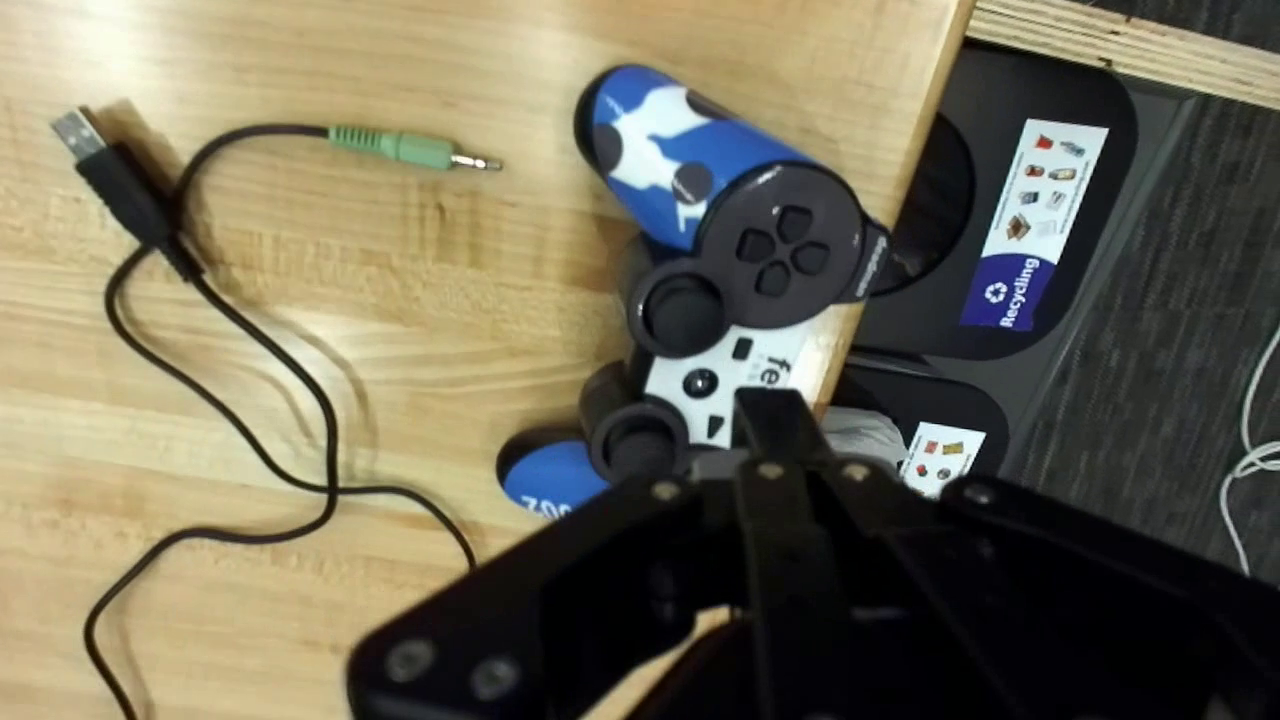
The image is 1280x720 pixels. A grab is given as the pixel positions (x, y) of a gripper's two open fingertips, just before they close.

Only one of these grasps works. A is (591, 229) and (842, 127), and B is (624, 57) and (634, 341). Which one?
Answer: A

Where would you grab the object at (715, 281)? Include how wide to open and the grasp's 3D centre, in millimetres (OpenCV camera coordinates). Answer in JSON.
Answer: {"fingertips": [[575, 263], [855, 122]], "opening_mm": 90, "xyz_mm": [20, -48, 214]}

